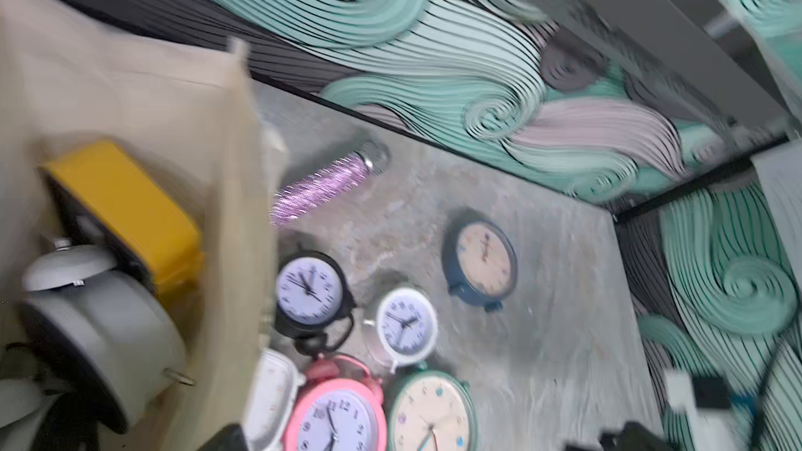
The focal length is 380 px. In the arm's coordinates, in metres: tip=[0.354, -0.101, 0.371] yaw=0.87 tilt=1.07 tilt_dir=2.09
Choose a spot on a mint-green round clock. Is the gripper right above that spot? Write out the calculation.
Mint-green round clock: pixel (430, 415)
Spot straight below the gripper: (233, 439)
Gap right in the picture ≈ 0.206 m
Gap up in the picture ≈ 0.023 m
Picture right, in the arm's axes = (cos(yaw), sin(yaw)) = (cos(0.87), sin(0.87)) = (0.645, 0.764)
Picture up, in the arm's axes = (-sin(yaw), cos(yaw)) = (-0.764, 0.645)
Move = gap right × picture right + gap up × picture up = 0.206 × (0.645, 0.764) + 0.023 × (-0.764, 0.645) = (0.115, 0.172) m
Goal = tip + move = (0.354, -0.101) + (0.115, 0.172) = (0.469, 0.071) m
Distance to move = √(0.115² + 0.172²) = 0.207 m
Lined up (within 0.02 m)? 0.207 ≥ 0.02, so no
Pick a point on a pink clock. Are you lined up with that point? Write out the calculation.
Pink clock: pixel (335, 432)
Spot straight below the gripper: (233, 439)
Gap right in the picture ≈ 0.091 m
Gap up in the picture ≈ 0.006 m
Picture right, in the arm's axes = (cos(yaw), sin(yaw)) = (cos(0.87), sin(0.87)) = (0.645, 0.764)
Picture up, in the arm's axes = (-sin(yaw), cos(yaw)) = (-0.764, 0.645)
Move = gap right × picture right + gap up × picture up = 0.091 × (0.645, 0.764) + 0.006 × (-0.764, 0.645) = (0.054, 0.073) m
Goal = tip + move = (0.354, -0.101) + (0.054, 0.073) = (0.408, -0.028) m
Distance to move = √(0.054² + 0.073²) = 0.091 m
Lined up (within 0.02 m)? 0.091 ≥ 0.02, so no
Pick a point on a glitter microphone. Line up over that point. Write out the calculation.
Glitter microphone: pixel (346, 172)
Spot straight below the gripper: (233, 439)
Gap right in the picture ≈ 0.068 m
Gap up in the picture ≈ 0.290 m
Picture right, in the arm's axes = (cos(yaw), sin(yaw)) = (cos(0.87), sin(0.87)) = (0.645, 0.764)
Picture up, in the arm's axes = (-sin(yaw), cos(yaw)) = (-0.764, 0.645)
Move = gap right × picture right + gap up × picture up = 0.068 × (0.645, 0.764) + 0.290 × (-0.764, 0.645) = (-0.178, 0.239) m
Goal = tip + move = (0.354, -0.101) + (-0.178, 0.239) = (0.176, 0.138) m
Distance to move = √((-0.178)² + 0.239²) = 0.298 m
Lined up before moving (within 0.02 m)? 0.298 ≥ 0.02, so no
